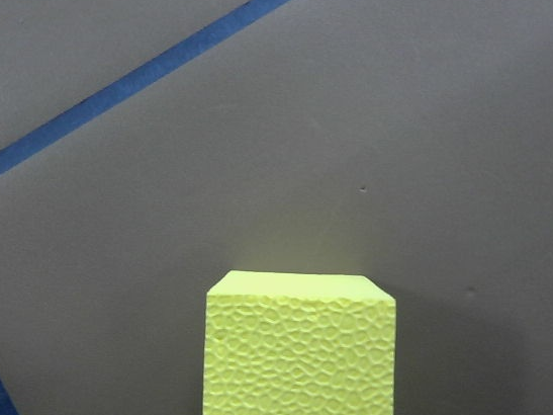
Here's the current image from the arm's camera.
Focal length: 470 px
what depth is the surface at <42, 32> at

217 millimetres.

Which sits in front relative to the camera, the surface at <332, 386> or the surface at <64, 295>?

The surface at <332, 386>.

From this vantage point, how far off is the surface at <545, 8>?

211 millimetres.

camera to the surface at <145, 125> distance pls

214 millimetres.

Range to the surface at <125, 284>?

212 millimetres.

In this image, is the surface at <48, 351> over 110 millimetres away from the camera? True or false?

True.

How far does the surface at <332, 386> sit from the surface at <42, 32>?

199 millimetres.

